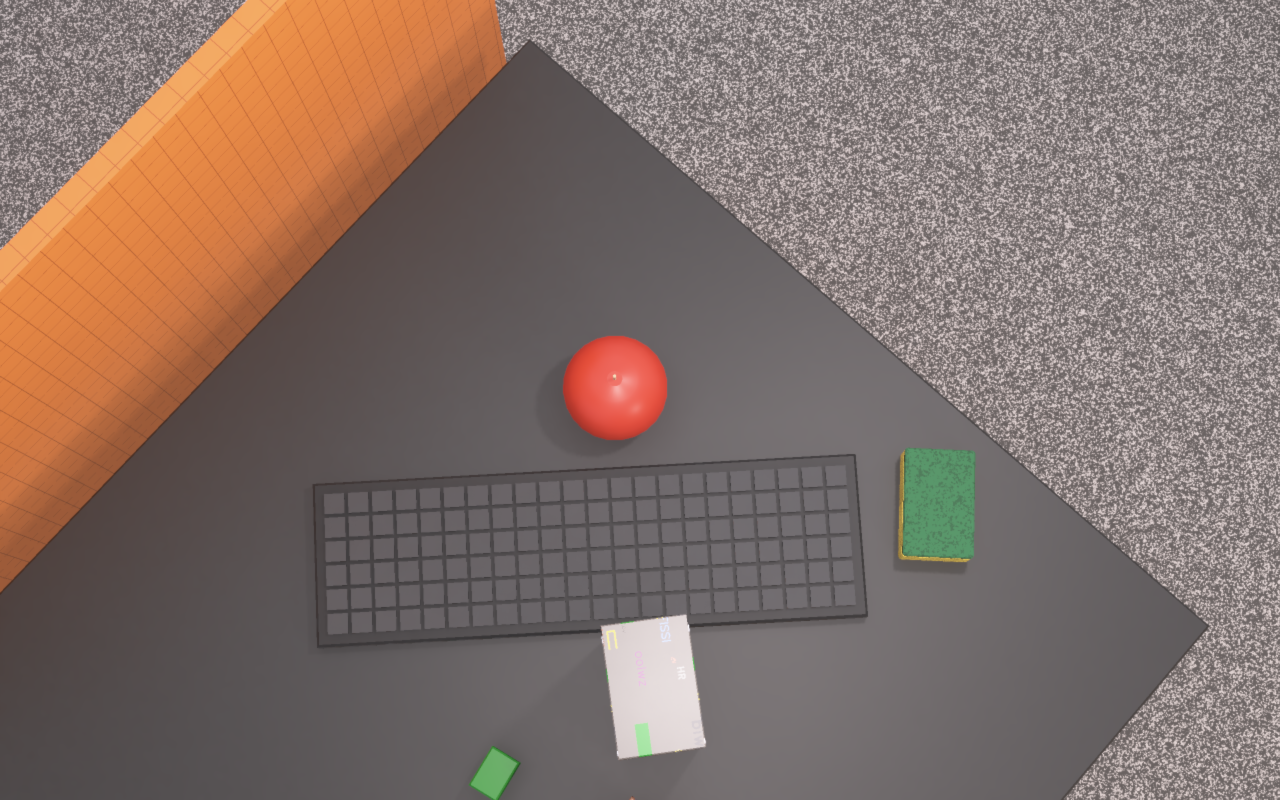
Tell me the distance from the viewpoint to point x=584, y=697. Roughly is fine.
About 1.6 meters from the camera.
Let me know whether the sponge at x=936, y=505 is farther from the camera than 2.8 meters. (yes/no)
no
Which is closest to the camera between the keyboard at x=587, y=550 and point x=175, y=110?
point x=175, y=110
